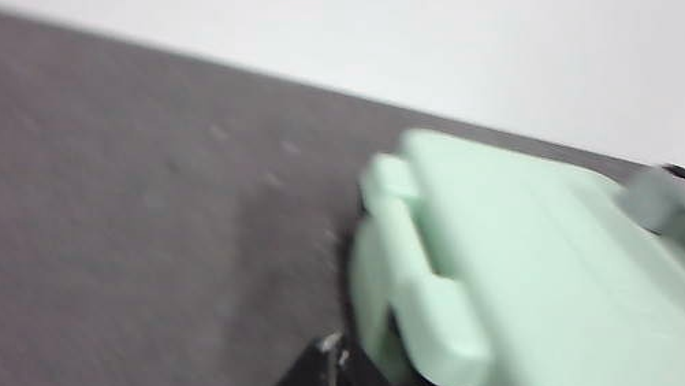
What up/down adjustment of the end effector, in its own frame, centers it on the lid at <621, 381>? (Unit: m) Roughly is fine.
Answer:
down: 0.07 metres
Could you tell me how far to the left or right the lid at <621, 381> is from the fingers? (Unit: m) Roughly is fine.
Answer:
right: 0.11 metres
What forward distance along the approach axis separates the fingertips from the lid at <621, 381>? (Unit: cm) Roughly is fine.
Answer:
~9 centimetres
